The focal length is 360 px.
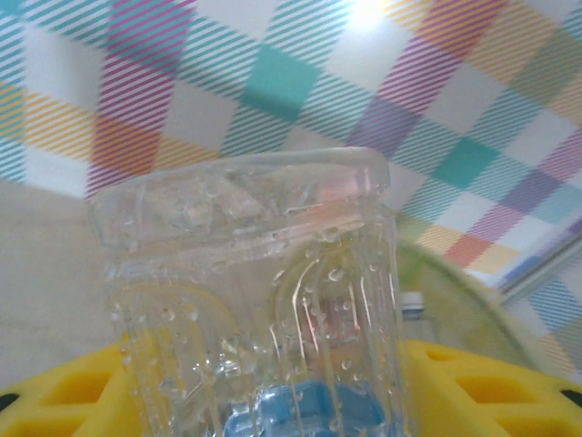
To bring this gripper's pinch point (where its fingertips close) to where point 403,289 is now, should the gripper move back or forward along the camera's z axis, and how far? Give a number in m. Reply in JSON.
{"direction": "forward", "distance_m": 0.306}

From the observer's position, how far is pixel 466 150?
59.2cm

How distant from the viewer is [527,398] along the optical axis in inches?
2.42

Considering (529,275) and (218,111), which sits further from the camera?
(529,275)

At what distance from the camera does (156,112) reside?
497 mm

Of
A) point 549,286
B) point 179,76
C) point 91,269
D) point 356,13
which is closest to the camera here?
point 356,13

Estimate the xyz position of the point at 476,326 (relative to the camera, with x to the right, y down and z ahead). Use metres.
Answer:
(0.197, 0.110, 0.365)

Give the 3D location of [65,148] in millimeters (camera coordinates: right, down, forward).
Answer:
(-325, -104, 520)

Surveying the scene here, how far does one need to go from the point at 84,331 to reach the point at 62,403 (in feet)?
1.470

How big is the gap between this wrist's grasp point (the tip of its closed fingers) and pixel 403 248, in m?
0.307

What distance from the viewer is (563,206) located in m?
0.709

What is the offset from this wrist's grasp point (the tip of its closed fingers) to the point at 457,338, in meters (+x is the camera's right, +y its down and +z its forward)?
(0.183, 0.091, 0.285)

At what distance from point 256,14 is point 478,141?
40.3cm

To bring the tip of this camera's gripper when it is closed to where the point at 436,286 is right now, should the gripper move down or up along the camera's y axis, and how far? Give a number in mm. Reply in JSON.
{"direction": "down", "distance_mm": 36}

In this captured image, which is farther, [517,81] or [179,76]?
[517,81]

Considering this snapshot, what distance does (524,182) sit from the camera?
0.653 meters

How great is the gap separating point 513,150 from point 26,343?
2.484ft

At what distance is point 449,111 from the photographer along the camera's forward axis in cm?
53.9

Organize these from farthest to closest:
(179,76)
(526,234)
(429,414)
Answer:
(526,234) → (179,76) → (429,414)

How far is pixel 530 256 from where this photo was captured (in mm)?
812

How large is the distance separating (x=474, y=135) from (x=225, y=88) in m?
0.398

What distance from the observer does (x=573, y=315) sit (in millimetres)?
758

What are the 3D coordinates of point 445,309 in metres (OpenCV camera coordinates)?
(0.172, 0.097, 0.383)

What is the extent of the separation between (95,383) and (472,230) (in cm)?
78.5

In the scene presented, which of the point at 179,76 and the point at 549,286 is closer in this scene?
the point at 179,76

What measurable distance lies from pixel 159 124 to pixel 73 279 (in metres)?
0.245

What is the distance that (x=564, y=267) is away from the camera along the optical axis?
0.793 meters
